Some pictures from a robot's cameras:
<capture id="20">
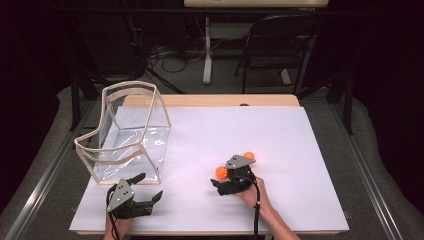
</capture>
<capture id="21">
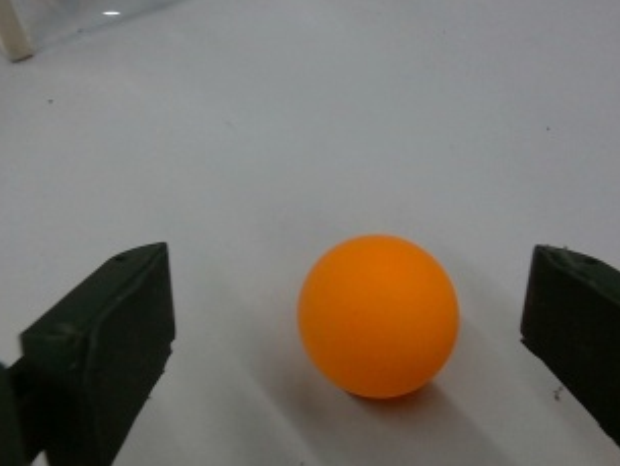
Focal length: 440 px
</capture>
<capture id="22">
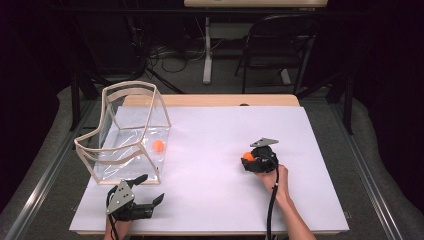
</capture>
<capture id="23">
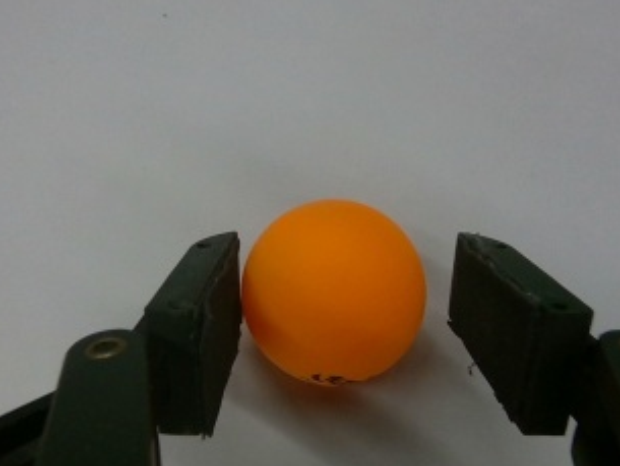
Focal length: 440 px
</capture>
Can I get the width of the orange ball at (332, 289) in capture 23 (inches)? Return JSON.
{"answer_in": 1.3}
